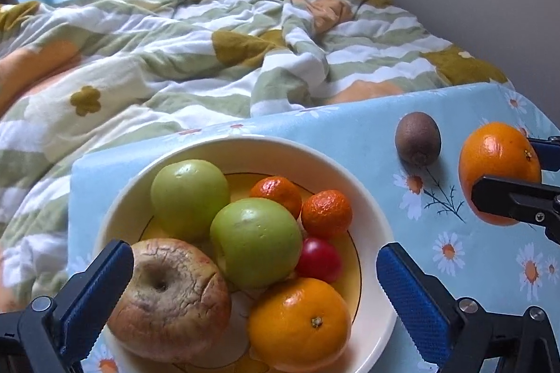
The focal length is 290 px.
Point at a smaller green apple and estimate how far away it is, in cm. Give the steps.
Location: (189, 191)
Endpoints: (182, 161), (200, 238)
Span in the image = sqrt((200 - 182)^2 + (238 - 161)^2) = 79 px
Physical span: about 5.1 cm
Distance = focal length * physical span / span in the image = 290 * 5.1 / 79 = 18.7 cm
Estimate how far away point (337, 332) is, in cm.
12.7
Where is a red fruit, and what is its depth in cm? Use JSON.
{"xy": [319, 261], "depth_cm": 17.2}
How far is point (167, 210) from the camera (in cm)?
16.9
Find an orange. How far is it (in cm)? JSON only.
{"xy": [301, 321], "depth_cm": 12.8}
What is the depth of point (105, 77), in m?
0.530
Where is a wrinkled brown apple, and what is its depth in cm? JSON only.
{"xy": [170, 314], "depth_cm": 11.5}
